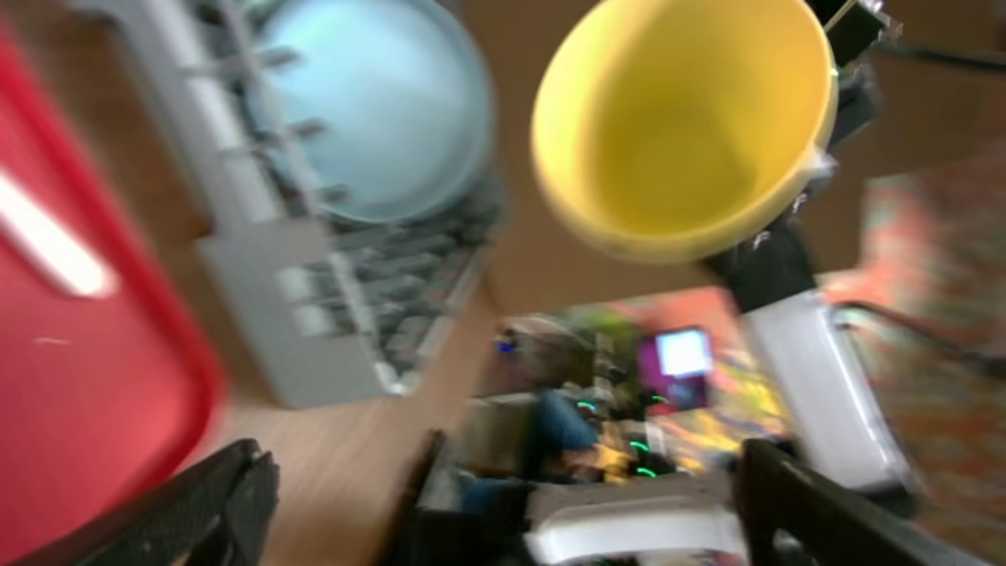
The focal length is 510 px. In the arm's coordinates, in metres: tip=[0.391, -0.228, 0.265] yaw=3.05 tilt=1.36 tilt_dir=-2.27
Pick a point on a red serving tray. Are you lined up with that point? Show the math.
Red serving tray: pixel (110, 370)
Going straight down, the gripper lands: left of the picture
Offset right in the picture ~ 0.094 m
Offset up in the picture ~ 0.075 m
Picture right, in the arm's axes = (cos(yaw), sin(yaw)) = (cos(3.05), sin(3.05)) = (-0.996, 0.091)
Picture up, in the arm's axes = (-sin(yaw), cos(yaw)) = (-0.091, -0.996)
Move = offset right * picture right + offset up * picture up = 0.094 * (-0.996, 0.091) + 0.075 * (-0.091, -0.996) = (-0.100, -0.066) m
Goal = tip + move = (0.391, -0.228) + (-0.100, -0.066) = (0.291, -0.294) m
Distance to move = sqrt((-0.100)**2 + (-0.066)**2) = 0.120 m
Lined up (within 0.02 m)? 0.120 >= 0.02, so no
